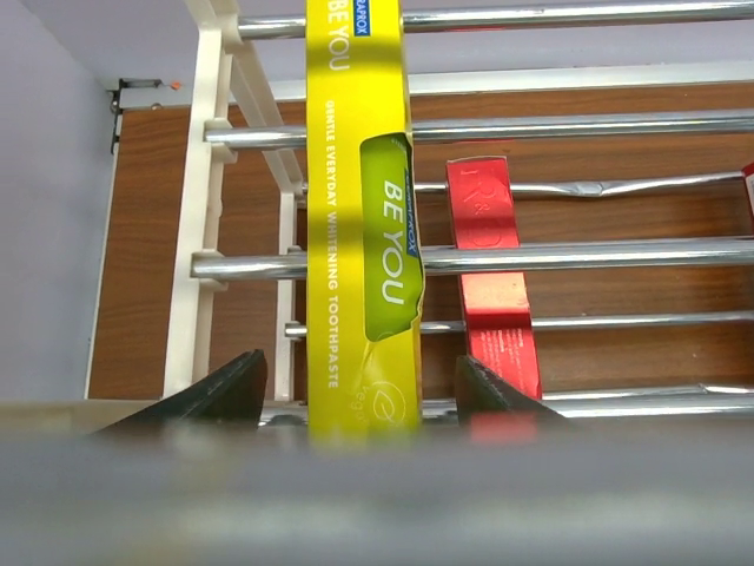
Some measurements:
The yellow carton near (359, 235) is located 42 mm from the end effector's fingertips.
